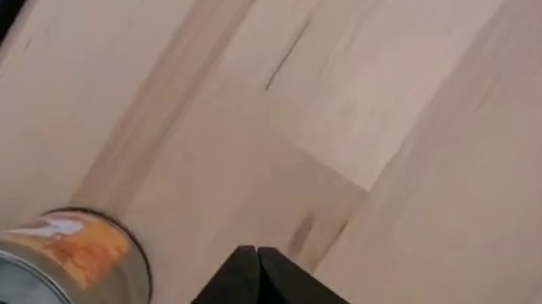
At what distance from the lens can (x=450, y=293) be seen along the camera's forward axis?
23.0cm

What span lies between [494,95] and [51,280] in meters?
0.21

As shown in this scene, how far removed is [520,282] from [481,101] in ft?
0.29

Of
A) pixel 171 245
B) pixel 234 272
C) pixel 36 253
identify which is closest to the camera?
pixel 234 272

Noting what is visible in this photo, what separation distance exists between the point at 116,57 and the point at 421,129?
0.499 feet

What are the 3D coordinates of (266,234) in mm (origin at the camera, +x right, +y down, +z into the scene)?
(-3, 41, 226)

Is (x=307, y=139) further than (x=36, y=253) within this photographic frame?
Yes

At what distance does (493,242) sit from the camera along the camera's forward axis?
9.08 inches

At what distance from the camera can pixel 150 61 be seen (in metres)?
0.23

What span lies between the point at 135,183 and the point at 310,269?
0.10 meters

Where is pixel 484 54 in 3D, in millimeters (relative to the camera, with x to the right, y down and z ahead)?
(99, -45, 230)

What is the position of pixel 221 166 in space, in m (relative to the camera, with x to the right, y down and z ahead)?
(-0.025, 0.007, 0.226)

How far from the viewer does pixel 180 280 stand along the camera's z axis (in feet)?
0.73

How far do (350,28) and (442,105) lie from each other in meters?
0.06

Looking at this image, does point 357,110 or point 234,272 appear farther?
point 357,110

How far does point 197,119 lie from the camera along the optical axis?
0.742 feet

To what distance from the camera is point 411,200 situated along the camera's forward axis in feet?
0.75

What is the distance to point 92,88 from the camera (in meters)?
0.23

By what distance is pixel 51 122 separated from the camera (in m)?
0.22

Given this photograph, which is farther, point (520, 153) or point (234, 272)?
point (520, 153)

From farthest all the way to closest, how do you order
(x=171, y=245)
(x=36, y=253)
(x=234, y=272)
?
1. (x=171, y=245)
2. (x=36, y=253)
3. (x=234, y=272)

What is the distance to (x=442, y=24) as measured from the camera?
0.755ft

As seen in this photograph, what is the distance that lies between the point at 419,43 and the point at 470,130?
1.89 inches
